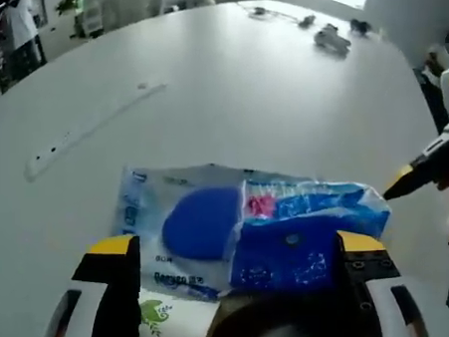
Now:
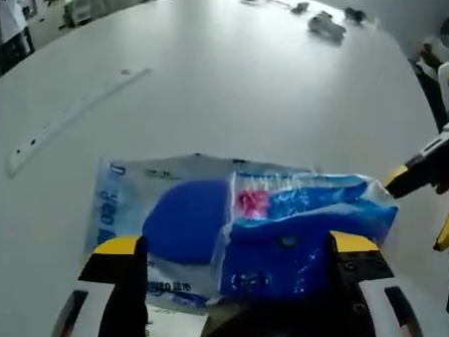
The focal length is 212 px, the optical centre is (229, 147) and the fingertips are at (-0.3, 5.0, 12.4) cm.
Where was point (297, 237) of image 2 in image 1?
[300, 236]
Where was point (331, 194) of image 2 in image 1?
[329, 200]
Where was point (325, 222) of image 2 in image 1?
[324, 223]
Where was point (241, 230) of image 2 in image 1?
[250, 228]
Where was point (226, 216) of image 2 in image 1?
[237, 217]
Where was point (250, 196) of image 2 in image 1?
[258, 201]
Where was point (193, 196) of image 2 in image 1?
[208, 202]
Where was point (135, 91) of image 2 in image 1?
[151, 105]
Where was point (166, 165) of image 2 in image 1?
[184, 173]
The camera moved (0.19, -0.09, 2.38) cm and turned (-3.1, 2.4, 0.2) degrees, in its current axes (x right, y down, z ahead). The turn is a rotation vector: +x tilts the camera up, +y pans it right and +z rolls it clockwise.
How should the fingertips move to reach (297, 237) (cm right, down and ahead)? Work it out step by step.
Match in image 1: (300, 236)
Lens distortion: noticeable, but triangulation still works here
Without the rotation = (300, 236) rotated by (3.1, -2.4, -0.2) degrees = (289, 222)
Shift in y = 222 - 237 = -15 px
Pixels from centre = 222 - 147 = 75 px
Depth = (focal length * move down - pixels from centre * move ahead) / shift = (212 * (-0.09) - 75 * 2.38) / (-15) = (-19.08 - 178.5) / (-15) = -197.58 / (-15) = 13.2 cm
Right of the camera ~ 4.6 cm
Down from the camera ~ 6.2 cm
Offset = (right, down, depth) - fingertips = (4.6, 6.2, 13.2) - (-0.3, 5.0, 12.4) = (4.9, 1.2, 0.8) cm
If I closed now, would that point be between the fingertips? maybe
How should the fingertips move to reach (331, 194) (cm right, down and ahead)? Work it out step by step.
Match in image 1: (329, 200)
Lens distortion: too large to triangulate
Estimated depth ~ 16.7 cm
Right of the camera ~ 8.9 cm
Down from the camera ~ 4.2 cm
Offset = (right, down, depth) - fingertips = (8.9, 4.2, 16.7) - (-0.3, 5.0, 12.4) = (9.2, -0.8, 4.3) cm
If I closed now, would that point be between the fingertips? no
